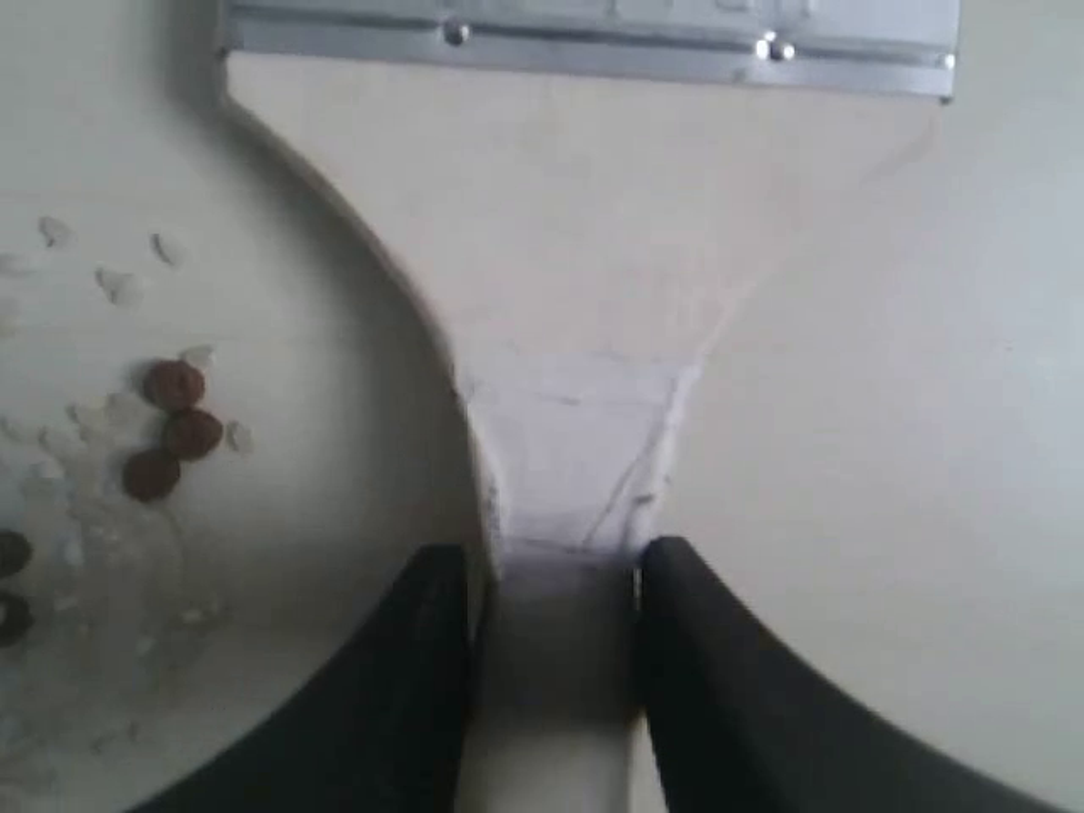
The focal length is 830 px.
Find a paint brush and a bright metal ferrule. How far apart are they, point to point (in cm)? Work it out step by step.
Paint brush: pixel (576, 254), depth: about 10.3 cm
Bright metal ferrule: pixel (593, 43), depth: about 10.1 cm
Difference in the image plane: about 2.5 cm
Depth difference = 10.3 - 10.1 = 0.2 cm
Distance = sqrt(difference in the image plane^2 + depth difference^2) = sqrt(2.5^2 + 0.2^2) = 2.5 cm
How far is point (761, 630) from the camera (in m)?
0.091
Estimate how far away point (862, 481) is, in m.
0.139
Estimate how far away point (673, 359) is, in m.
0.106
